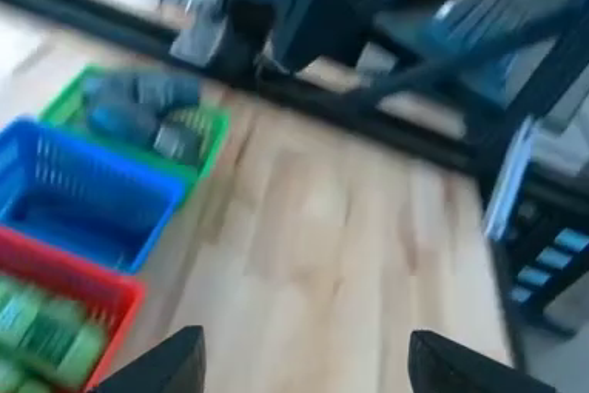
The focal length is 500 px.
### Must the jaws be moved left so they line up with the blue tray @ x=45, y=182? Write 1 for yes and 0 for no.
1

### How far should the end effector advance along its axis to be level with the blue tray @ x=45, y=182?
It's 343 mm.

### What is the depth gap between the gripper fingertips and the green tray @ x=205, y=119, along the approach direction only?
436 mm ahead.

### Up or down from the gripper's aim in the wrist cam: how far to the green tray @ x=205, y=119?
Shift 18 mm up to line up.

